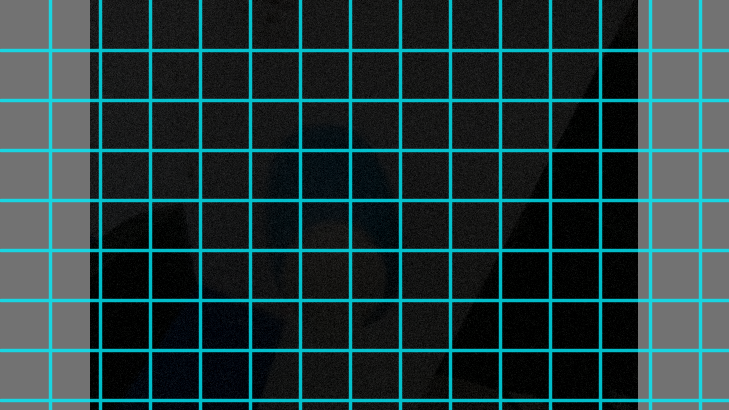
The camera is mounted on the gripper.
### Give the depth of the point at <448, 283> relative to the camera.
32.1 centimetres

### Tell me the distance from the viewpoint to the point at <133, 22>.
26.8 centimetres

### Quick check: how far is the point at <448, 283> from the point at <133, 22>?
32.4 centimetres

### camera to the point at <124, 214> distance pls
29.3 centimetres

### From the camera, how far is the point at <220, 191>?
29.5 centimetres

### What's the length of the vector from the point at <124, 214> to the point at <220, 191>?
8.3 centimetres

